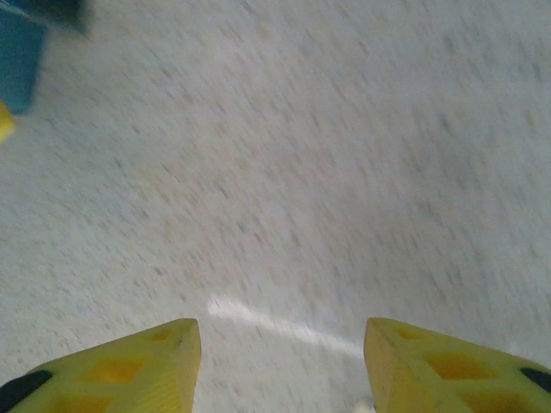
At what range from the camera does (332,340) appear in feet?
0.572

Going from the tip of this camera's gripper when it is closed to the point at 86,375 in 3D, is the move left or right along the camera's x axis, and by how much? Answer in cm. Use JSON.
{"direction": "left", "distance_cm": 3.9}

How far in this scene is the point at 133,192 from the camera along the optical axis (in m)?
0.217

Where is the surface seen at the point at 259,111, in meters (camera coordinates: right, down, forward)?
(-0.009, -0.051, 0.174)

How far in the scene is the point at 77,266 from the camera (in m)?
0.249

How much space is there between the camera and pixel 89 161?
0.229 m

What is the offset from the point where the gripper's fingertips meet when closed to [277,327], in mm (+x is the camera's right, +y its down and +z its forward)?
(-1, 31, 94)

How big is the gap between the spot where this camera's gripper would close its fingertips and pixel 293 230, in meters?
0.086

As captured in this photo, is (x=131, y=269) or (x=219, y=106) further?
(x=131, y=269)

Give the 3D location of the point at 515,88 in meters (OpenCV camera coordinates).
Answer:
(0.093, -0.047, 0.130)

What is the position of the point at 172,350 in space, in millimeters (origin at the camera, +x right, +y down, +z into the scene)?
(-23, 31, 73)

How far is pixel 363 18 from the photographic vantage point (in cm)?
14.8

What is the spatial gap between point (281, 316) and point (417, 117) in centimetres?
12.1

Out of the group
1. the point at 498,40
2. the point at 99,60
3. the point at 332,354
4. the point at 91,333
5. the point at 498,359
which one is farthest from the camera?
the point at 91,333

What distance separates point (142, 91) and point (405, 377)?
203 mm

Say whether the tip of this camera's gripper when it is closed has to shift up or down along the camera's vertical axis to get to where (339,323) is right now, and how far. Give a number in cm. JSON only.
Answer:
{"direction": "down", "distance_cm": 2.4}

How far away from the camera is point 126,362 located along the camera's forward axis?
72 millimetres

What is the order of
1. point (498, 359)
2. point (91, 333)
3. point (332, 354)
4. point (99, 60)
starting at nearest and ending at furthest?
point (498, 359) → point (332, 354) → point (99, 60) → point (91, 333)

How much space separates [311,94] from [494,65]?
0.076m

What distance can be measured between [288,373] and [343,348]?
38 millimetres

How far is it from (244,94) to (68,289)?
205mm

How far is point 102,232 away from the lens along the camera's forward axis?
0.765ft

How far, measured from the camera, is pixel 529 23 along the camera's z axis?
0.126 meters

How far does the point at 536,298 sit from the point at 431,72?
10.2 cm

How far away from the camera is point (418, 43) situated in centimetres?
14.1

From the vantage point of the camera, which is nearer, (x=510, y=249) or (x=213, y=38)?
(x=510, y=249)

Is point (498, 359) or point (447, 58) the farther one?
point (447, 58)
